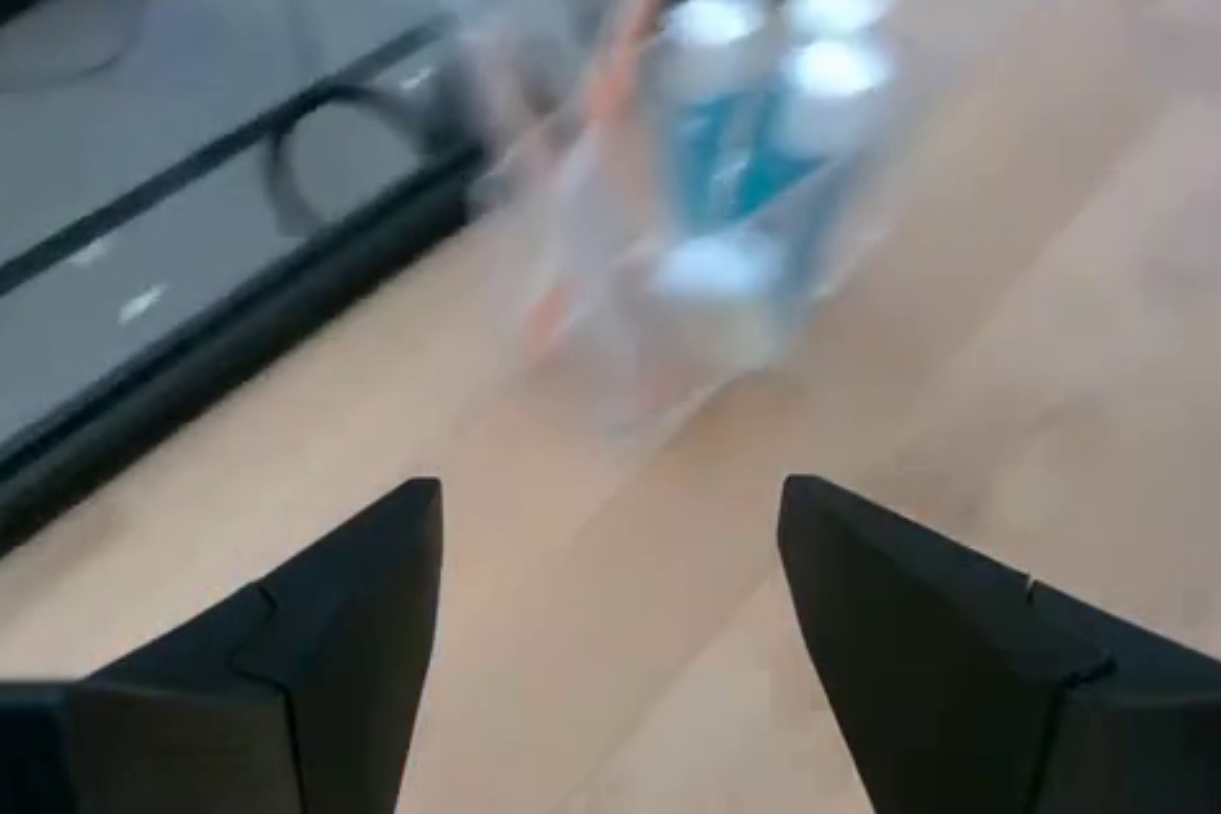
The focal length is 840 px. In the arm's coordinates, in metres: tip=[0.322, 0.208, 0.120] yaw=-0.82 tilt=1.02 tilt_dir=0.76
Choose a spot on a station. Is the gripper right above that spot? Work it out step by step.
Station: at (732, 222)
Spot straight below the gripper: (576, 743)
Error right in the picture ≈ 0.045 m
Error up in the picture ≈ 0.122 m
Picture right, in the arm's axes = (cos(yaw), sin(yaw)) = (cos(-0.82), sin(-0.82)) = (0.682, -0.731)
Picture up, in the arm's axes = (-sin(yaw), cos(yaw)) = (0.731, 0.682)
Move = error right × picture right + error up × picture up = 0.045 × (0.682, -0.731) + 0.122 × (0.731, 0.682) = (0.120, 0.050) m
Target = tip + move = (0.322, 0.208) + (0.120, 0.050) = (0.442, 0.258) m
Distance to move = √(0.120² + 0.050²) = 0.130 m
Lined up (within 0.02 m)? 0.130 ≥ 0.02, so no
